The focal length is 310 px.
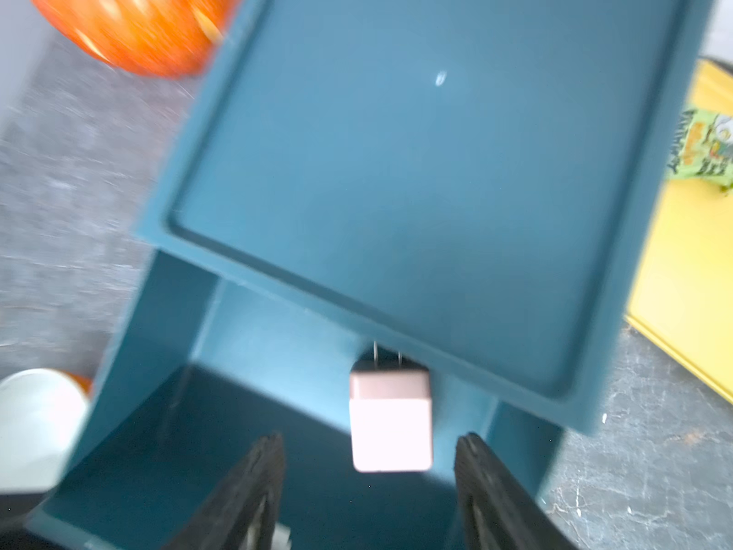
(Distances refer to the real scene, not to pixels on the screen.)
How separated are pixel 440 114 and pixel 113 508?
0.695 ft

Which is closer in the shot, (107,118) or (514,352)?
(514,352)

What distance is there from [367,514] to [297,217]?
0.508 ft

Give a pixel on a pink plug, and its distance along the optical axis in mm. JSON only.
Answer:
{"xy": [390, 429], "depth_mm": 149}

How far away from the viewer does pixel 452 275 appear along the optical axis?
4.42 inches

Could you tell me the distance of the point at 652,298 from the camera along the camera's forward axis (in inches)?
12.53

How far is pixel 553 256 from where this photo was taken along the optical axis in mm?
111

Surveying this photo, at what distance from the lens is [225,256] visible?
11.5 centimetres

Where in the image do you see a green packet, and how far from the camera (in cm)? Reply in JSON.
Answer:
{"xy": [708, 152], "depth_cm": 32.2}

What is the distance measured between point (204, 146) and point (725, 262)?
48.2 centimetres

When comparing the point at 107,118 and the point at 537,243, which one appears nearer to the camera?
the point at 537,243

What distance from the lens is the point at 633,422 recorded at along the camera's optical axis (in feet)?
1.013

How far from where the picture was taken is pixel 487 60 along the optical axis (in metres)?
0.121

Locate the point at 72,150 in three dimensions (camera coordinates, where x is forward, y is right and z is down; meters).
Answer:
(0.372, -0.355, -0.141)

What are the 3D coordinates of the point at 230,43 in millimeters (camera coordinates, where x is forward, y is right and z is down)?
(125, -56, -88)

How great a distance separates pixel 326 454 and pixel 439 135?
6.42 inches

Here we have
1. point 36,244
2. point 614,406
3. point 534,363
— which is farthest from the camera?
point 36,244

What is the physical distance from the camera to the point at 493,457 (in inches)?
3.19

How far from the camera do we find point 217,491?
7.1cm
